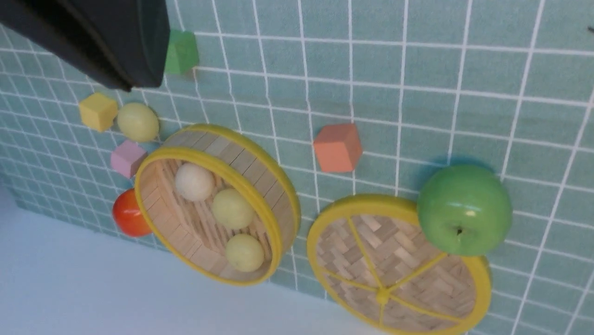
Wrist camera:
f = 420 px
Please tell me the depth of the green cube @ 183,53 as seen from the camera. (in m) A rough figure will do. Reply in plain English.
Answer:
About 0.46 metres.
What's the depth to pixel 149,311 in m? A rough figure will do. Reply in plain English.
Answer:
It's roughly 0.66 metres from the lens.
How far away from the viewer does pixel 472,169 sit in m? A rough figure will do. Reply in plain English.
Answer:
It's 0.38 metres away.
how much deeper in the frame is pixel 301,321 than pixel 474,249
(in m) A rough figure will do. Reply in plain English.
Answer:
It's 0.23 metres farther away.
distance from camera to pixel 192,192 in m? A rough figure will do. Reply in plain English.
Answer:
About 0.53 metres.
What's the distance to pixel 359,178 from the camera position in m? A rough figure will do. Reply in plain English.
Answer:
Its depth is about 0.48 metres.
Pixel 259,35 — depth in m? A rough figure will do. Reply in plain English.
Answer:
Somewhere near 0.43 metres.
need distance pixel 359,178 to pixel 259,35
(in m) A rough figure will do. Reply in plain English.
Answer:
Estimated: 0.19 metres.
